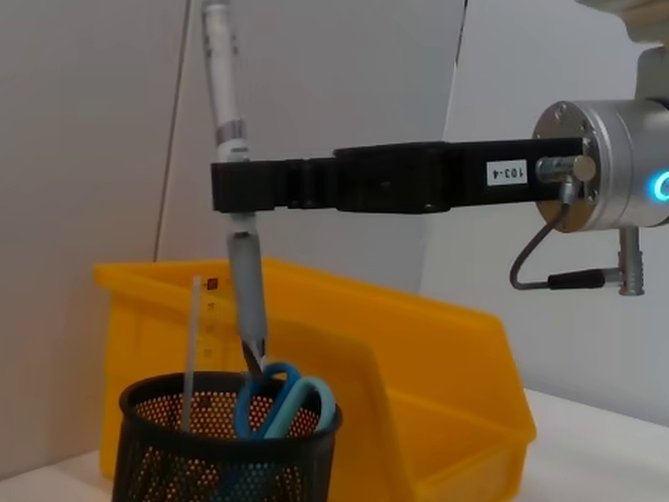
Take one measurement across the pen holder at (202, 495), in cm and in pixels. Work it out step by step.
Physical span ~ 7.5 cm
Edges: (117, 462), (328, 481)
Span in pixels = sqrt((328 - 117)**2 + (481 - 462)**2) = 212 px
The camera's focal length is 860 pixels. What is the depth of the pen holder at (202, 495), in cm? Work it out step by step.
Distance = focal length * physical span / span in pixels = 860 * 7.5 / 212 = 30.4 cm
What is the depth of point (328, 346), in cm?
39.8
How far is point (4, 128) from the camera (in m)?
0.435
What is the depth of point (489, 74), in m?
0.870
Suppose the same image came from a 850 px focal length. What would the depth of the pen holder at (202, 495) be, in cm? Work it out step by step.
Distance = focal length * physical span / span in pixels = 850 * 7.5 / 212 = 30.1 cm
